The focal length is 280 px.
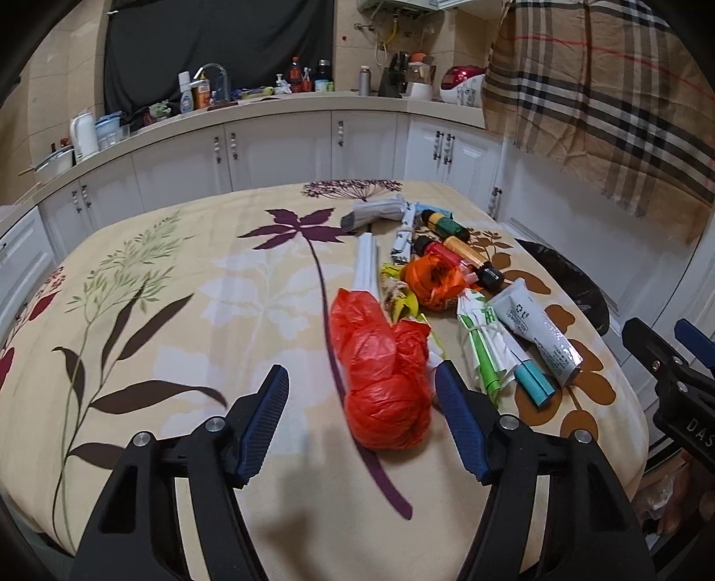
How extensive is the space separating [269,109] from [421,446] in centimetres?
113.4

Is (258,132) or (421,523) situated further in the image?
(258,132)

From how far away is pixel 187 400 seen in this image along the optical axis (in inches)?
5.55

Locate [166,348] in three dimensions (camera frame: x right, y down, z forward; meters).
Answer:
(-0.149, 0.038, 0.169)

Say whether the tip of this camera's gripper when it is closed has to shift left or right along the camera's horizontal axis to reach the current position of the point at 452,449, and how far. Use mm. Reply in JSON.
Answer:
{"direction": "right", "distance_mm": 50}

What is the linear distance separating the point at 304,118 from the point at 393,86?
644 millimetres

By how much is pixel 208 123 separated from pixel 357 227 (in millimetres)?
958

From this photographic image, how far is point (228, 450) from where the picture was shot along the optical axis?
0.062 m

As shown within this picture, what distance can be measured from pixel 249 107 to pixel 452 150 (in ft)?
2.543

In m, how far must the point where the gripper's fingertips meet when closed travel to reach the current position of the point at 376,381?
0.012

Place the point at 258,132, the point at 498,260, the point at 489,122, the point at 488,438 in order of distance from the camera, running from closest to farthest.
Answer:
the point at 488,438, the point at 498,260, the point at 489,122, the point at 258,132

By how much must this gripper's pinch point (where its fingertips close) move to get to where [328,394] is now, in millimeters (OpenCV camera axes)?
(-19, 22, 25)

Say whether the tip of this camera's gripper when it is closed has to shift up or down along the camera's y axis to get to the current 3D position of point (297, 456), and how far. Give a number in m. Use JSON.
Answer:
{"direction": "down", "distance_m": 0.048}

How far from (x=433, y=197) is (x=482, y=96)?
397mm

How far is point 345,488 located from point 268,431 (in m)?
0.064

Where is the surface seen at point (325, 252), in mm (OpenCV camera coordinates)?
(-35, -47, 270)

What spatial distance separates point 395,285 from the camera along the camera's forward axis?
7.91 inches

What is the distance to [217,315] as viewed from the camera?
7.86 inches

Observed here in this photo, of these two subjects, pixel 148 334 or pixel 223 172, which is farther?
pixel 223 172

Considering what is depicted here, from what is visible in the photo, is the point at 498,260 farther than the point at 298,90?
No

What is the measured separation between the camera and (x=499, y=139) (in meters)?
0.615

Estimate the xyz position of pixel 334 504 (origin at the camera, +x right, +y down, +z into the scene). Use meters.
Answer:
(-0.013, 0.100, 0.106)

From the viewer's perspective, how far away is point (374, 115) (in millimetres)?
980

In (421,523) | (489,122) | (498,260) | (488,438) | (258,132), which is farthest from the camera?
(258,132)

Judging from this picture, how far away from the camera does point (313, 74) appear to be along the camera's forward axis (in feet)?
3.976

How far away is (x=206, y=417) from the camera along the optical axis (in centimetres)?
13.5

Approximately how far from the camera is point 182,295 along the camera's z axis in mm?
216
